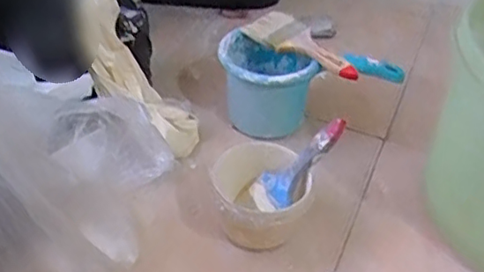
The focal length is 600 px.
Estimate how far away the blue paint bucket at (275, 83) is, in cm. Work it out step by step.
Endpoints: (217, 54), (308, 92)
Real span ≈ 14.4 cm
Apparent span = √((308 - 217)² + (92 - 54)²) = 99 px
Distance from the camera = focal length × real span / apparent span = 600 × 14.4 / 99 = 87.3 cm
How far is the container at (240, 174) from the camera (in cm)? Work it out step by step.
Endpoints: (261, 142), (261, 250)
Real span ≈ 13.0 cm
Apparent span = 250 - 142 = 108 px
Distance from the camera = focal length × real span / apparent span = 600 × 13.0 / 108 = 72.2 cm
